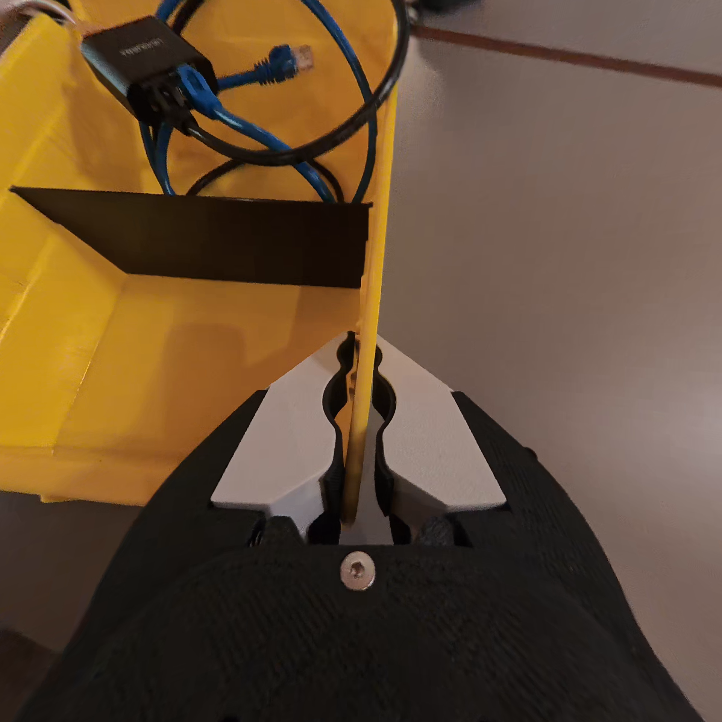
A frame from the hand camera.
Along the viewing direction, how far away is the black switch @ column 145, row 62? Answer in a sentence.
The black switch @ column 145, row 62 appears at a camera distance of 0.163 m.
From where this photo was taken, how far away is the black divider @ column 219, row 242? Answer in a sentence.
The black divider @ column 219, row 242 has a depth from the camera of 0.185 m.
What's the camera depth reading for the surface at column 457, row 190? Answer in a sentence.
Seen from the camera, the surface at column 457, row 190 lies at a depth of 0.259 m.
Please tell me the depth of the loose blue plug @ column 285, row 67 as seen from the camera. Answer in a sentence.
The camera sees the loose blue plug @ column 285, row 67 at a depth of 0.183 m.
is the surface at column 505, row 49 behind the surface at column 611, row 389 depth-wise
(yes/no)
Yes
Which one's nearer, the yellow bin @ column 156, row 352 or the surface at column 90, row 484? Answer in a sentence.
Of the two, the yellow bin @ column 156, row 352 and the surface at column 90, row 484, the one nearest the camera is the surface at column 90, row 484.
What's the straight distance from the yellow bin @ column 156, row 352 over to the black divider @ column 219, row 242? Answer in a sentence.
The black divider @ column 219, row 242 lies at a distance from the yellow bin @ column 156, row 352 of about 0.088 m.
